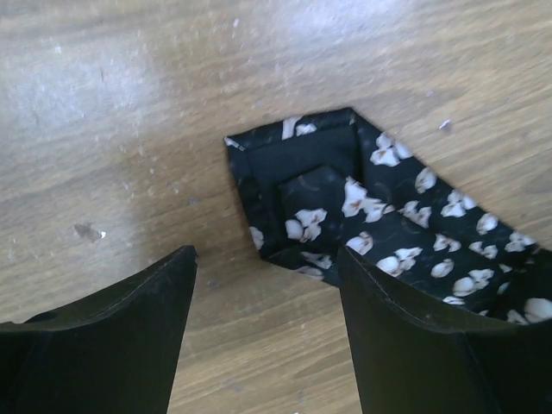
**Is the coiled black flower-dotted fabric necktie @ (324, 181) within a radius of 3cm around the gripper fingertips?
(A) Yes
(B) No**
(B)

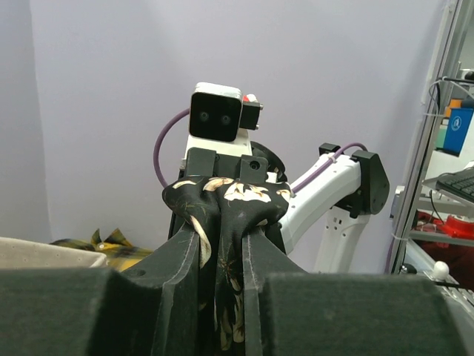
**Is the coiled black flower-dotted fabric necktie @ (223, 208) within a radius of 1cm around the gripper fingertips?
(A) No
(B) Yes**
(A)

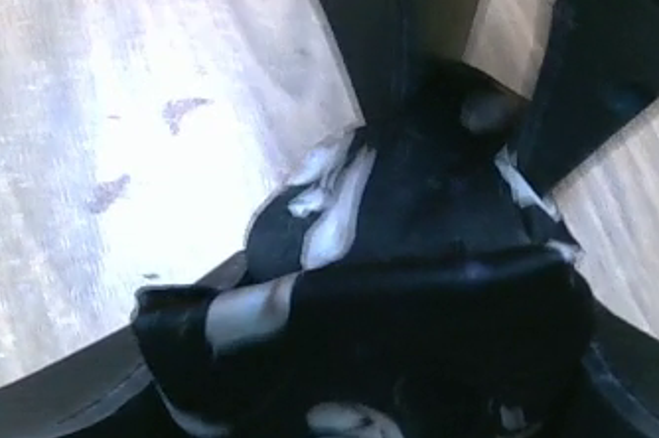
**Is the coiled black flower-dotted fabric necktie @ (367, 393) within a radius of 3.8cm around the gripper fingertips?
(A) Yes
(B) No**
(B)

